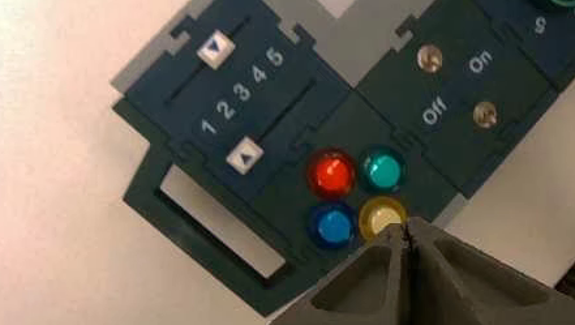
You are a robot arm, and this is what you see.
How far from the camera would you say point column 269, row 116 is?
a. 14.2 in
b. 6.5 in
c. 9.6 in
a
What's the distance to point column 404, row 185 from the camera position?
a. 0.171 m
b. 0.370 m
b
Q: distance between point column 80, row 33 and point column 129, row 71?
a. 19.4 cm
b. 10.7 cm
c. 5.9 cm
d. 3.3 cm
b
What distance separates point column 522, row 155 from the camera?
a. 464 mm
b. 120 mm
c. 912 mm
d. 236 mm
a
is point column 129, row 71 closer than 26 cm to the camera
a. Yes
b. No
b
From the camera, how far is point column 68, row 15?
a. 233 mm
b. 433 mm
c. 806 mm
b
